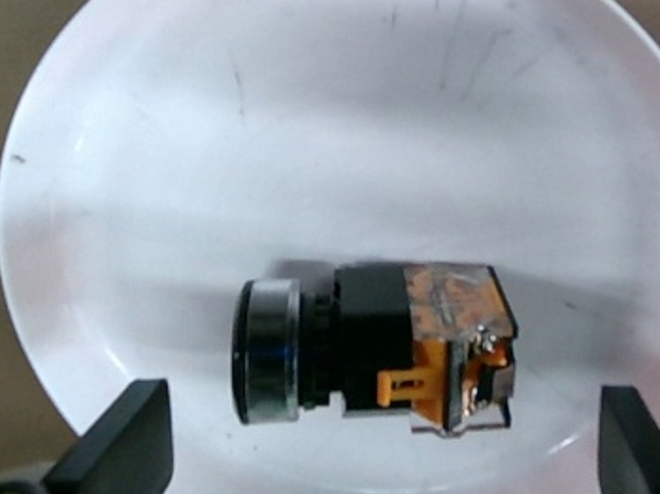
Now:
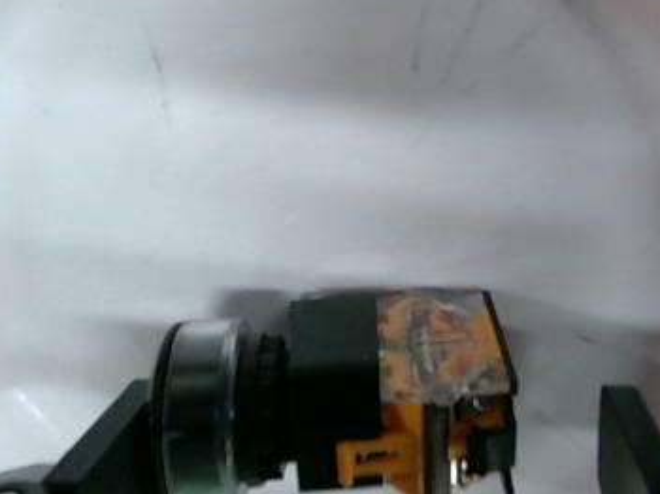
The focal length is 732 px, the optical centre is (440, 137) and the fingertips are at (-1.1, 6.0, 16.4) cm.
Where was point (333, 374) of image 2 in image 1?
[375, 319]
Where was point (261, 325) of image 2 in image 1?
[307, 290]
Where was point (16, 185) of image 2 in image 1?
[117, 174]
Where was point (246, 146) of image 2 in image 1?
[304, 145]
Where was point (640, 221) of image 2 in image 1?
[613, 211]
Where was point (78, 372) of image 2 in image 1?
[154, 327]
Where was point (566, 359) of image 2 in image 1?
[555, 319]
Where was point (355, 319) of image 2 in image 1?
[389, 282]
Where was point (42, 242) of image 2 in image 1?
[135, 220]
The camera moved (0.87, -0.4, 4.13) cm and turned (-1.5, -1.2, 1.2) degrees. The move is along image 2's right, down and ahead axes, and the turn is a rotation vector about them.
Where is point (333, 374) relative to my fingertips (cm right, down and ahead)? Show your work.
Same point in image 1: (375, 319)
Lens distortion: small
Without the rotation = (375, 319) rotated by (1.5, 1.2, -1.2) degrees = (394, 300)
Disparity in y = 300 - 374 = -74 px
Pixels from centre = 300 - 137 = 163 px
Depth = (focal length × move down - pixels from centre × move ahead) / disparity = (732 × (-0.4) - 163 × 4.13) / (-74) = (-292.8 - 673.19) / (-74) = -965.99 / (-74) = 13.1 cm
Right of the camera = (x - centre x) × depth / focal length = (333 - 440) × 13.1 / 732 = -1.9 cm
Down from the camera = (y - centre y) × depth / focal length = (374 - 137) × 13.1 / 732 = 4.2 cm
Offset = (right, down, depth) - fingertips = (-1.9, 4.2, 13.1) - (-1.1, 6.0, 16.4) = (-0.8, -1.8, -3.3) cm
Is that point where the fingertips would close? no
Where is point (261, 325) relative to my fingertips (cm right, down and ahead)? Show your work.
Same point in image 1: (307, 290)
Lens distortion: small
Without the rotation = (307, 290) rotated by (1.5, 1.2, -1.2) degrees = (326, 272)
Disparity in x = 326 - 261 = 65 px
Pixels from centre = 326 - 440 = -114 px
Depth = (focal length × move right - pixels from centre × move ahead) / disparity = (732 × 0.87 - (-114) × 4.13) / 65 = (636.84 - (-470.82)) / 65 = 1107.66 / 65 = 17.0 cm
Right of the camera = (x - centre x) × depth / focal length = (261 - 440) × 17.0 / 732 = -4.2 cm
Down from the camera = (y - centre y) × depth / focal length = (325 - 137) × 17.0 / 732 = 4.4 cm
Offset = (right, down, depth) - fingertips = (-4.2, 4.4, 17.0) - (-1.1, 6.0, 16.4) = (-3.1, -1.6, 0.6) cm
Is that point where the fingertips would close? maybe
